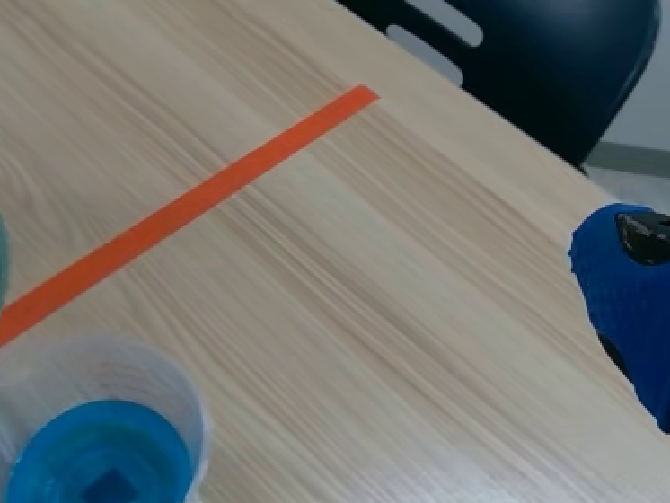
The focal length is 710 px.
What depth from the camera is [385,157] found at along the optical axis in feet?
1.71

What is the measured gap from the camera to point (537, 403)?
42.6 cm

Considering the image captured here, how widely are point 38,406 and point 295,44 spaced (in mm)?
369

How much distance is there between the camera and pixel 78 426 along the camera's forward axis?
1.137ft

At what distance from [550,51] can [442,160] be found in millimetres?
203

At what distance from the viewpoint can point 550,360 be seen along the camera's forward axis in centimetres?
44.5

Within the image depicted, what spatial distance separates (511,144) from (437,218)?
0.347ft

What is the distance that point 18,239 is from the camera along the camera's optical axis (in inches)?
17.11

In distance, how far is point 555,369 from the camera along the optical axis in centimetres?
44.2

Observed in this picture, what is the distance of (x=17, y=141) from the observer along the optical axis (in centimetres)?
47.7

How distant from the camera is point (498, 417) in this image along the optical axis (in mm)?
417

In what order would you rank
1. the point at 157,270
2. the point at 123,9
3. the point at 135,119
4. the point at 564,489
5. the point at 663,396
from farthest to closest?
1. the point at 123,9
2. the point at 135,119
3. the point at 157,270
4. the point at 564,489
5. the point at 663,396

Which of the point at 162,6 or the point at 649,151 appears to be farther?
the point at 649,151

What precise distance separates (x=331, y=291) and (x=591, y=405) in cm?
17.5

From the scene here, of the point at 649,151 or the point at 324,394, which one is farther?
the point at 649,151

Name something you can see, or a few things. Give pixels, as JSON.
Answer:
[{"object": "blue-liquid beaker", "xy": [97, 485]}]

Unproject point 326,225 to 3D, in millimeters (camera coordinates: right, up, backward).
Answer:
(-6, 18, -477)

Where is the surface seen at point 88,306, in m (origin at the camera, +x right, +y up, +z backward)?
(-0.143, -0.032, -0.416)
